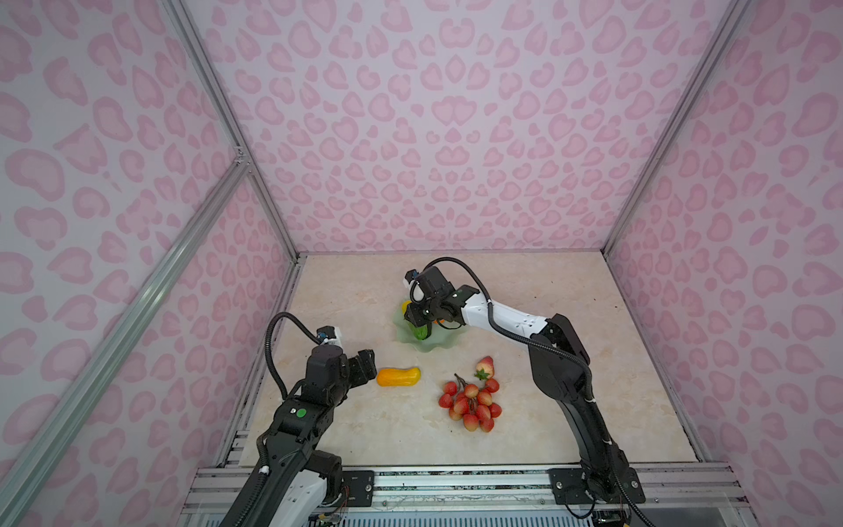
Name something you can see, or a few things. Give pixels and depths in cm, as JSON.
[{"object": "yellow orange fake mango", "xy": [409, 376], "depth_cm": 88.8}, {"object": "red fake strawberry", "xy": [484, 367], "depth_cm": 89.0}]
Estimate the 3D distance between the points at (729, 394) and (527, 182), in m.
0.76
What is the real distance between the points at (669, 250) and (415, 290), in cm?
76.0
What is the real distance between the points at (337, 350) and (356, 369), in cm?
10.4
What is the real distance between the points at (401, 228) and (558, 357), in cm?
82.0
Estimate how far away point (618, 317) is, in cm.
105.7
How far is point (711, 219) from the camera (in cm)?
82.0
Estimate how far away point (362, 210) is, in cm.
112.7
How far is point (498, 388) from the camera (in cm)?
88.4
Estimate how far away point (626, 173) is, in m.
1.03
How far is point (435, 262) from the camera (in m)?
0.85
